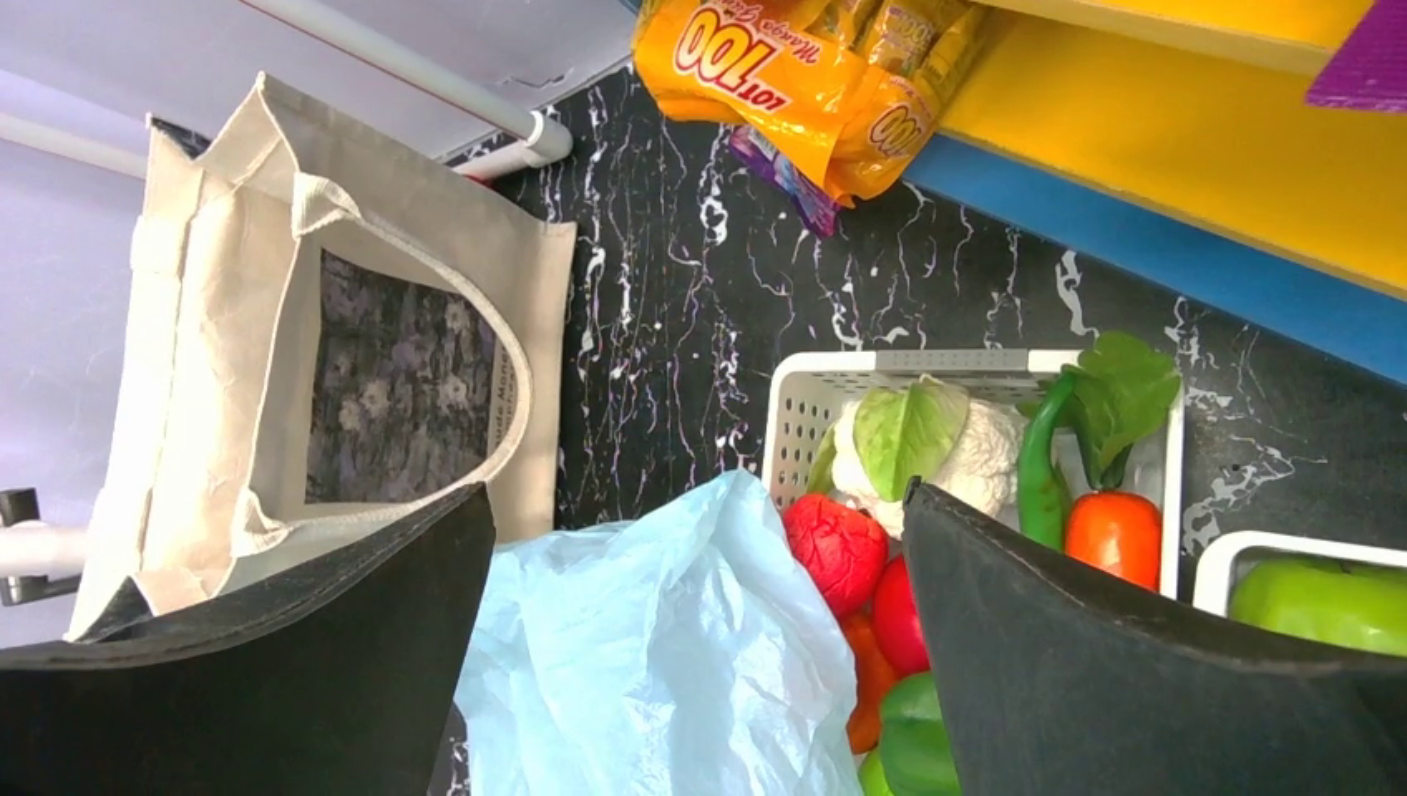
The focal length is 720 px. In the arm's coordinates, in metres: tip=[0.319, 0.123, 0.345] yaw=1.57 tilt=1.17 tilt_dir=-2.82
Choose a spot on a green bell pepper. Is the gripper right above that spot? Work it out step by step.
Green bell pepper: pixel (1326, 601)
Spot straight below the gripper: (1039, 522)
Offset right in the picture ~ 0.117 m
Offset up in the picture ~ -0.036 m
Picture right, in the arm's axes = (cos(yaw), sin(yaw)) = (cos(1.57), sin(1.57)) = (0.001, 1.000)
Picture up, in the arm's axes = (-sin(yaw), cos(yaw)) = (-1.000, 0.001)
Move = offset right * picture right + offset up * picture up = 0.117 * (0.001, 1.000) + (-0.036) * (-1.000, 0.001) = (0.036, 0.117) m
Goal = tip + move = (0.319, 0.123) + (0.036, 0.117) = (0.355, 0.240) m
Length of the move = sqrt(0.036**2 + 0.117**2) = 0.122 m
Lined up (within 0.02 m)? 0.122 >= 0.02, so no
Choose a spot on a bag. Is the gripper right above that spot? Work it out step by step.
Bag: pixel (306, 189)
Spot straight below the gripper: (1039, 522)
Offset right in the picture ~ -0.319 m
Offset up in the picture ~ 0.193 m
Picture right, in the arm's axes = (cos(yaw), sin(yaw)) = (cos(1.57), sin(1.57)) = (0.001, 1.000)
Picture up, in the arm's axes = (-sin(yaw), cos(yaw)) = (-1.000, 0.001)
Move = offset right * picture right + offset up * picture up = -0.319 * (0.001, 1.000) + 0.193 * (-1.000, 0.001) = (-0.193, -0.319) m
Goal = tip + move = (0.319, 0.123) + (-0.193, -0.319) = (0.126, -0.196) m
Length of the move = sqrt((-0.193)**2 + (-0.319)**2) = 0.373 m
Lined up (within 0.02 m)? 0.373 >= 0.02, so no
